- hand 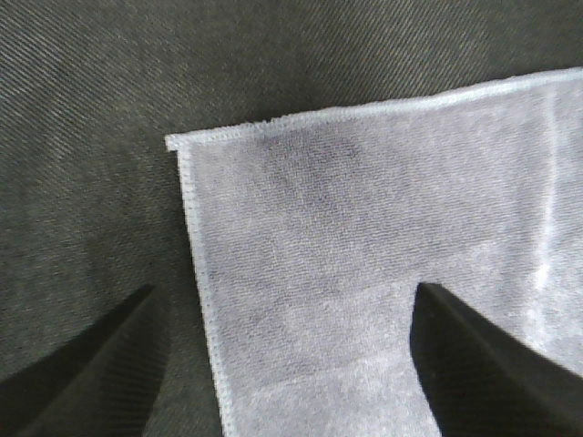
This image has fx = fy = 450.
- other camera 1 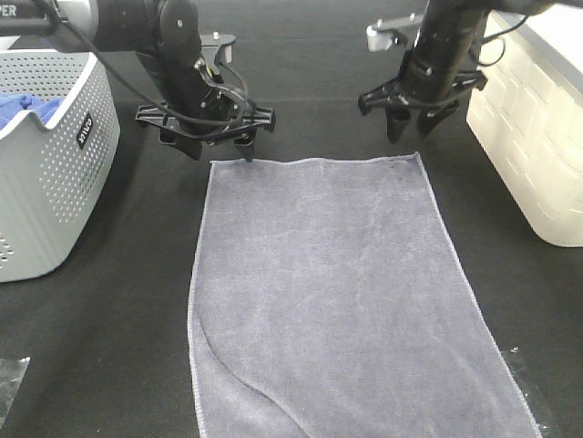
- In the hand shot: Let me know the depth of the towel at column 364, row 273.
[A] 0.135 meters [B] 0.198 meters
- B
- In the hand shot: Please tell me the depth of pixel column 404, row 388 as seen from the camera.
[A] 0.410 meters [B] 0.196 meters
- B
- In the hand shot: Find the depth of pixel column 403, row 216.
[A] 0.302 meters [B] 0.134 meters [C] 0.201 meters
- C
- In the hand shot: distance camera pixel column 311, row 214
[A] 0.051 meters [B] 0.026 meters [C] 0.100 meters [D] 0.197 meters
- D
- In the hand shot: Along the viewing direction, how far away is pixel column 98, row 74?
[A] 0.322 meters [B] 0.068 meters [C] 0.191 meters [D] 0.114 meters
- C
